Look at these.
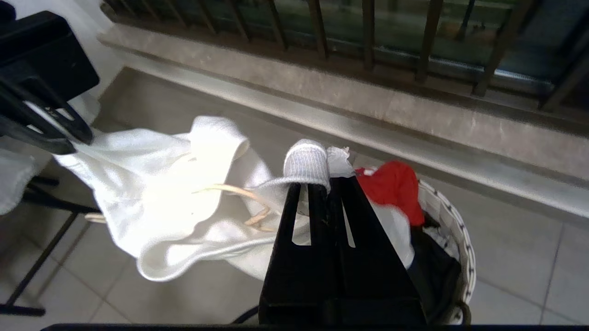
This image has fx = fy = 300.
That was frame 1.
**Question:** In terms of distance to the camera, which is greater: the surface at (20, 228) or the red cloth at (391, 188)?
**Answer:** The surface at (20, 228)

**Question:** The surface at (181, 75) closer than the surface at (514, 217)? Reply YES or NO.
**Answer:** NO

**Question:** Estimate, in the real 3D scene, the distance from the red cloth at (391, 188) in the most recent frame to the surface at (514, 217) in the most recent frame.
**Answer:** 51.5 centimeters

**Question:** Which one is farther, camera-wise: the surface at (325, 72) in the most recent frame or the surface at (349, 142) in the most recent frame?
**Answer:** The surface at (349, 142) in the most recent frame

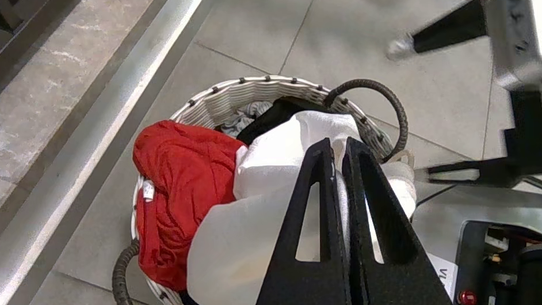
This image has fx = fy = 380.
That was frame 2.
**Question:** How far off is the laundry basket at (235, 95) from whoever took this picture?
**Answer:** 57.8 centimeters

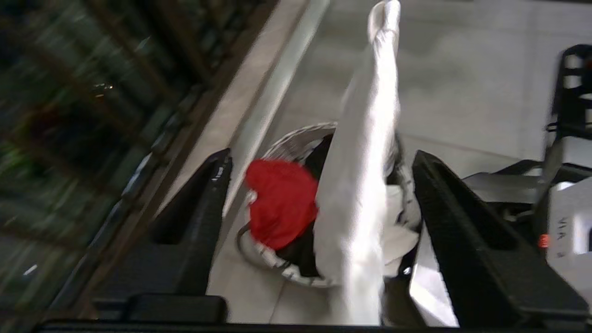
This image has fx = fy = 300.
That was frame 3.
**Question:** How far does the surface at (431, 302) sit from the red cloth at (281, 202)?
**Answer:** 37.4 centimeters

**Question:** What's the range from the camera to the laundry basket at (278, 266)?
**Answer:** 63.6 centimeters

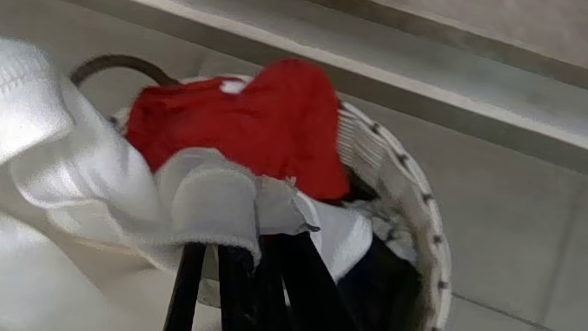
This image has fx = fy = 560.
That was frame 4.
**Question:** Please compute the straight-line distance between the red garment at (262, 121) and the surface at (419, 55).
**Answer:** 34.7 centimeters

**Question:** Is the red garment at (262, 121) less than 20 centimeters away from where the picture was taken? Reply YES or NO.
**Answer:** NO

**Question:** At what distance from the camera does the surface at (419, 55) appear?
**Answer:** 77.3 centimeters

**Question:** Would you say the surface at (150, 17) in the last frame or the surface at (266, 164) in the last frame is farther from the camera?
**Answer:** The surface at (150, 17) in the last frame

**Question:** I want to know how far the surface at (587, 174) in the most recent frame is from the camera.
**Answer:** 89.8 centimeters

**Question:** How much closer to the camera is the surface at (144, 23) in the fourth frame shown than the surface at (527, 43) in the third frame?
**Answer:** 25.7 centimeters

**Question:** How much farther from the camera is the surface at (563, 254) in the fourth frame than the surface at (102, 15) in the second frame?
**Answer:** 24.1 centimeters

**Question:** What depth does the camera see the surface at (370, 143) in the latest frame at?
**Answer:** 56.3 centimeters

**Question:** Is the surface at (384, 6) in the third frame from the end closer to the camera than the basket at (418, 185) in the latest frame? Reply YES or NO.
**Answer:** NO

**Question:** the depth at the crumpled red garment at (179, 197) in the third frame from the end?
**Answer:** 44.7 centimeters

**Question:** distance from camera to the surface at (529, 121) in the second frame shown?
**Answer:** 19.4 centimeters

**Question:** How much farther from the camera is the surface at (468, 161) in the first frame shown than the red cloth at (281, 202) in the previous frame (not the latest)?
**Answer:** 15.9 centimeters

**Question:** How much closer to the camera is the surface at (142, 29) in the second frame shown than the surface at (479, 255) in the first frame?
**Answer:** 15.4 centimeters

